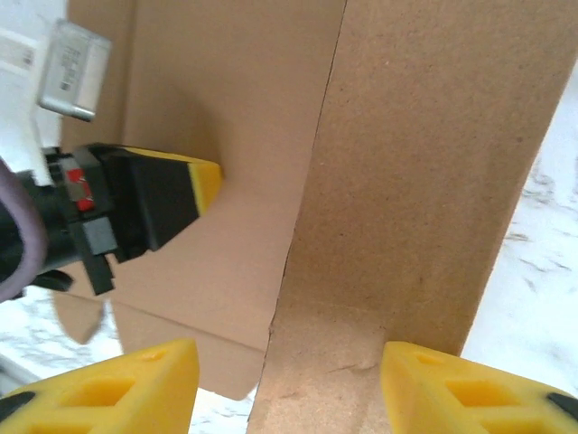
### Guess how far the surface at (154,180) is from the lens.
a) 49 mm
b) 416 mm
c) 100 mm
d) 204 mm
d)

### Guess how far the surface at (111,259) is from the lens.
a) 426 mm
b) 291 mm
b)

### Guess how far the surface at (185,112) is from the lens.
a) 256 mm
b) 139 mm
c) 75 mm
d) 473 mm
a)

### Guess how far the surface at (517,352) is from the lens.
a) 115 mm
b) 501 mm
c) 240 mm
c)

### Guess how far the surface at (24,363) is from the lens.
a) 338 mm
b) 587 mm
a)

